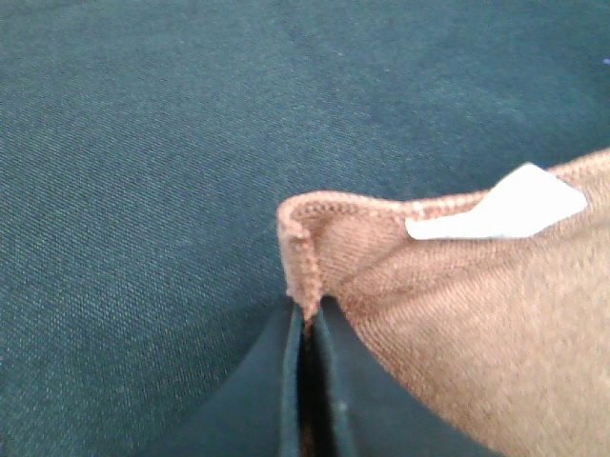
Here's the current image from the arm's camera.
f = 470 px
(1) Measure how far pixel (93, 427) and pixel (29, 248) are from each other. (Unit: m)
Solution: 0.090 m
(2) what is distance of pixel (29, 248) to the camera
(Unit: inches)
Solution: 8.6 in
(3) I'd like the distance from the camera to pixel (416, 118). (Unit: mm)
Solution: 268 mm
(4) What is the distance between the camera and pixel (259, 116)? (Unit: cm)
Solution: 27.3 cm
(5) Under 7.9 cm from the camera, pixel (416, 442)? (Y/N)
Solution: Y
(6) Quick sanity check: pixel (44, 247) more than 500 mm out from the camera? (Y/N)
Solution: N
